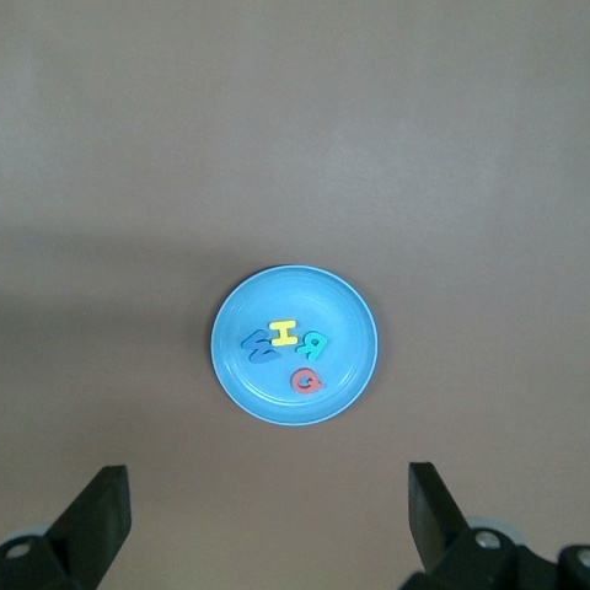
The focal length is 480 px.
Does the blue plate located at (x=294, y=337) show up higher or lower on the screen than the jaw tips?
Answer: higher
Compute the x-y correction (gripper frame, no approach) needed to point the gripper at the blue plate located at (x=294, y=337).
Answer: right by 0.2 inches and down by 1.4 inches
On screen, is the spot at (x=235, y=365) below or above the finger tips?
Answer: above
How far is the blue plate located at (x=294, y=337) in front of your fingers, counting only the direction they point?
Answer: 16.1 inches
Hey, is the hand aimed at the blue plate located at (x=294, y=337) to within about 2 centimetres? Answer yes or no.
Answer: no
